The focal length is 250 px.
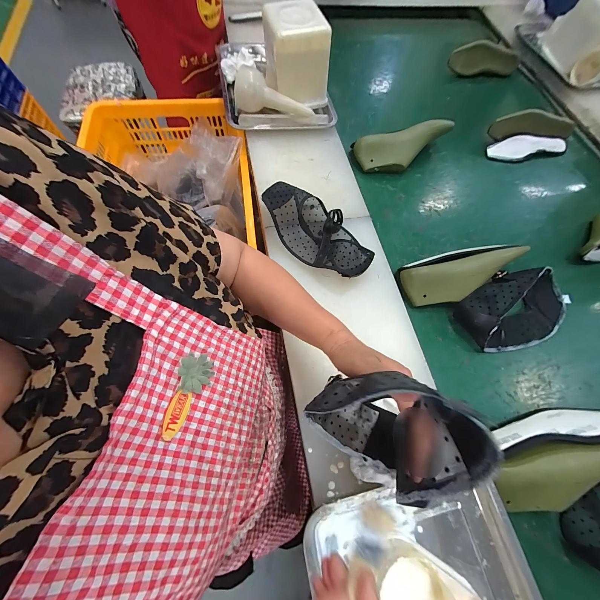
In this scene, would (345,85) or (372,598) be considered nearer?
(372,598)

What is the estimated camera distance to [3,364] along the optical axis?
0.447 ft

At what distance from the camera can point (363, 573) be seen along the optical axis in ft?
0.622

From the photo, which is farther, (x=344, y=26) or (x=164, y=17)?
(x=344, y=26)

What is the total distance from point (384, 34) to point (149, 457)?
1.535 metres

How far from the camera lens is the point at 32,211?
0.153 meters

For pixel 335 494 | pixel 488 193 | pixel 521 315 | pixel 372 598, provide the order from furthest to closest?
pixel 488 193 > pixel 521 315 > pixel 335 494 > pixel 372 598

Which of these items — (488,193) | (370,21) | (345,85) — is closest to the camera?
(488,193)

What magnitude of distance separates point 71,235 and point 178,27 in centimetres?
104.3

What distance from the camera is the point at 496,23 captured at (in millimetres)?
1113

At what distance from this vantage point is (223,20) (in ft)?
2.993

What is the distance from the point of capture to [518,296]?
50.2cm

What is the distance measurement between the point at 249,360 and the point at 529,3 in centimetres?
181.0

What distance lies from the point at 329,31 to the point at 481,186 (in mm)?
566

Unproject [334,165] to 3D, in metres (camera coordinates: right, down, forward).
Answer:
(0.089, -0.345, 0.653)

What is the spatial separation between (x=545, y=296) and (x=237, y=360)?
713 millimetres

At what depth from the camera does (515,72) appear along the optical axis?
37.88 inches

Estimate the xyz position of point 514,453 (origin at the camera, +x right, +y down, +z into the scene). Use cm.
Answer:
(35.6, 25.5, 42.0)

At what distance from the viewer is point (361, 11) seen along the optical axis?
107.6 cm

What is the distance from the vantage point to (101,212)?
0.180 meters

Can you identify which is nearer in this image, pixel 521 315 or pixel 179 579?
pixel 179 579

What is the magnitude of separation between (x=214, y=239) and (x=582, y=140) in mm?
1269

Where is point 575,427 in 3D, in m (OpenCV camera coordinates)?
(0.476, 0.221, 0.438)
